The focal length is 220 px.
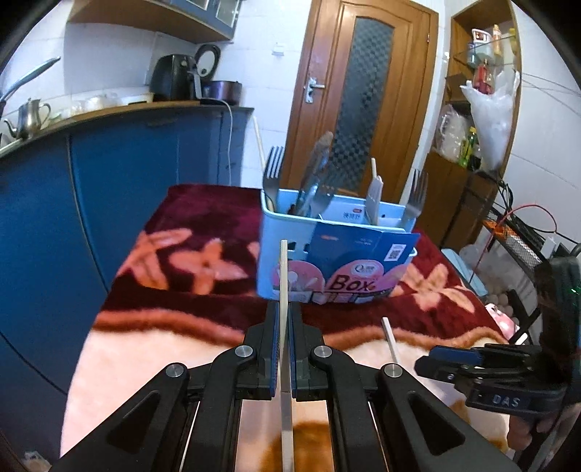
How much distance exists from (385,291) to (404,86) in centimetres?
146.0

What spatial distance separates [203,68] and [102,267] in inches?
51.70

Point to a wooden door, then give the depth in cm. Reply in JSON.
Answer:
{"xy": [367, 90], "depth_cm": 108.8}

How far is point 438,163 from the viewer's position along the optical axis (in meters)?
0.97

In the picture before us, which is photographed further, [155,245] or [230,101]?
[230,101]

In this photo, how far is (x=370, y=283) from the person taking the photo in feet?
0.78

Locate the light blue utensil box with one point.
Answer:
[290, 268]

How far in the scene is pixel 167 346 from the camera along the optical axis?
17.4cm

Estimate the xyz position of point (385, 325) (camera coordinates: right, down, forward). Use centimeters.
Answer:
(11.3, 8.8, 22.8)

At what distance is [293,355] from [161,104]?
0.80m

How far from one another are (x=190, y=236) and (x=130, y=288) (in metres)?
0.13

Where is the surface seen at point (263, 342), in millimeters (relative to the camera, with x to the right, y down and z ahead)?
(-9, 38, 84)

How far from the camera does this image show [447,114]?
86.0 centimetres

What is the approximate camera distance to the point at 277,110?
127.8 centimetres

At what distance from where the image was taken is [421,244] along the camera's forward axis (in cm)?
41.5

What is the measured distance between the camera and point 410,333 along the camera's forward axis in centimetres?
22.6

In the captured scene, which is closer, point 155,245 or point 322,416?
point 322,416

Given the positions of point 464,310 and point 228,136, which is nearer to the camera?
point 464,310

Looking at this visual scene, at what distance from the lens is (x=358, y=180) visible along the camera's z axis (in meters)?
1.44
